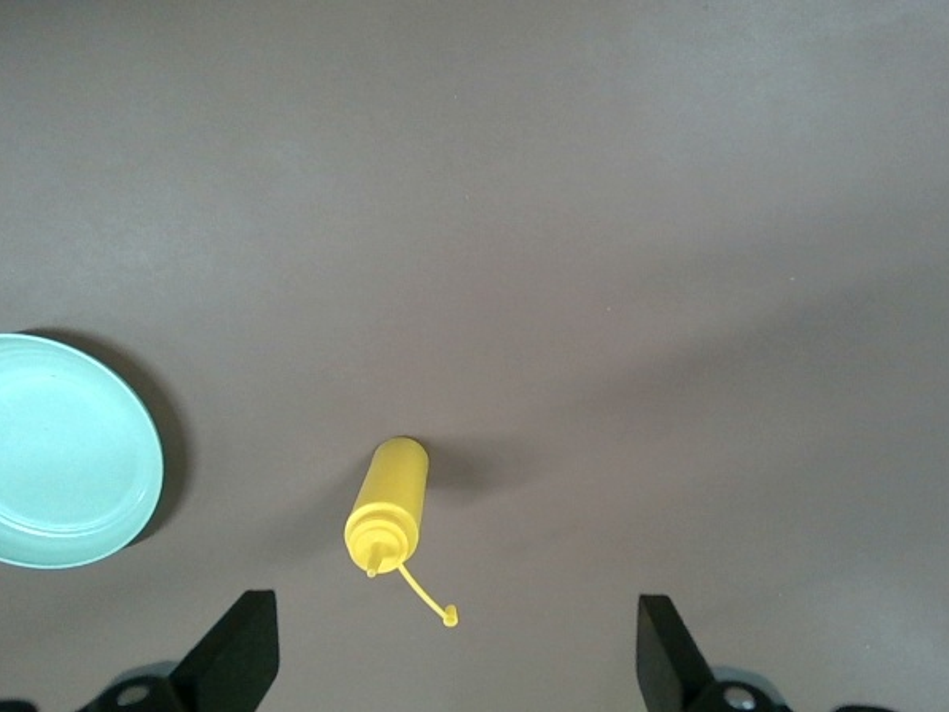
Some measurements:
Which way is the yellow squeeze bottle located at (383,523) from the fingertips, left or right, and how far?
Roughly 2.4 inches left for the yellow squeeze bottle located at (383,523).

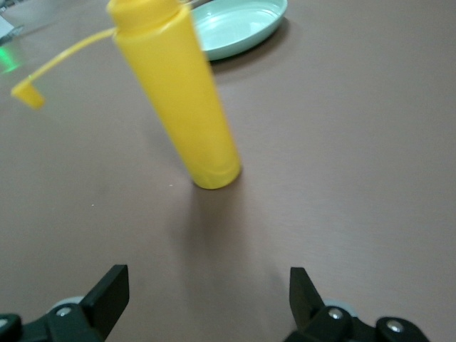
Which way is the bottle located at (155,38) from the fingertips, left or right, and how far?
Roughly 1.0 inches left for the bottle located at (155,38).

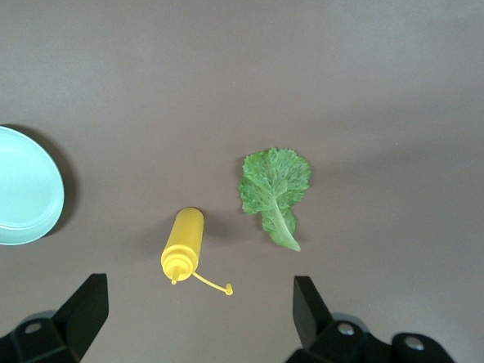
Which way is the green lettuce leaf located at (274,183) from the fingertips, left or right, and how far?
Roughly 3.6 inches right for the green lettuce leaf located at (274,183).

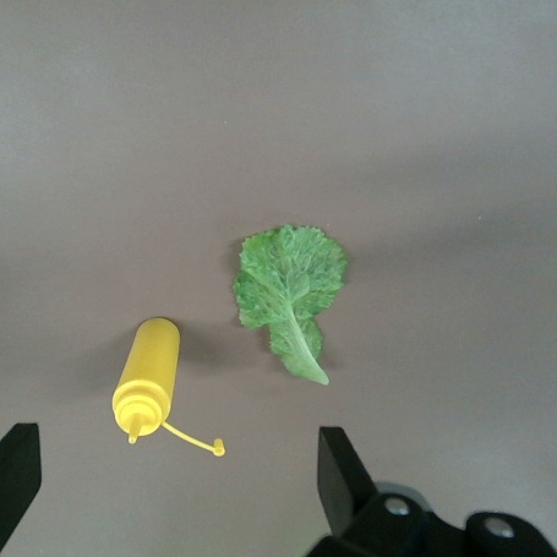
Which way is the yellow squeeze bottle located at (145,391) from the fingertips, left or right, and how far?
Roughly 1.7 inches left for the yellow squeeze bottle located at (145,391).

